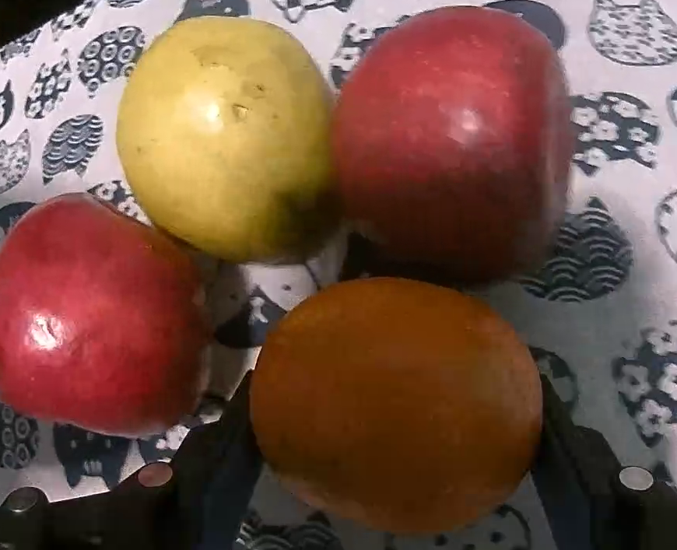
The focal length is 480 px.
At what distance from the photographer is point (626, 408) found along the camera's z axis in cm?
11.7

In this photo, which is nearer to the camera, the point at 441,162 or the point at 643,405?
the point at 441,162

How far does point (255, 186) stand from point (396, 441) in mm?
73

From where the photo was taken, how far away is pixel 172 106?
0.117m

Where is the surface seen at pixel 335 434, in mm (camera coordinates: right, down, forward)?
(-1, 28, 81)

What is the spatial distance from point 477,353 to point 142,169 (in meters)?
0.101

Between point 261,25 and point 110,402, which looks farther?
point 261,25

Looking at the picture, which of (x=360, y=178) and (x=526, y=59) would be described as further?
(x=360, y=178)

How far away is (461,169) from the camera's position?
0.310ft

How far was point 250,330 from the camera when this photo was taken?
0.157 meters

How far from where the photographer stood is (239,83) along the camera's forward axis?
0.373ft

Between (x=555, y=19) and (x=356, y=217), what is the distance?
12.2 cm

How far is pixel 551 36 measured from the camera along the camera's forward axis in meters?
0.156

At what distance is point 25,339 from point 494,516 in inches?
5.17

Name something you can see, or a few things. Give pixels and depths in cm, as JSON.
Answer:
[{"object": "orange", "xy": [394, 403], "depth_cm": 7.8}]

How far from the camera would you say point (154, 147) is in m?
0.121

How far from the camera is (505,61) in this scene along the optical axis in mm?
90

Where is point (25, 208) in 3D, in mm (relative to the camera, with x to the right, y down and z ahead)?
(-153, -30, 196)
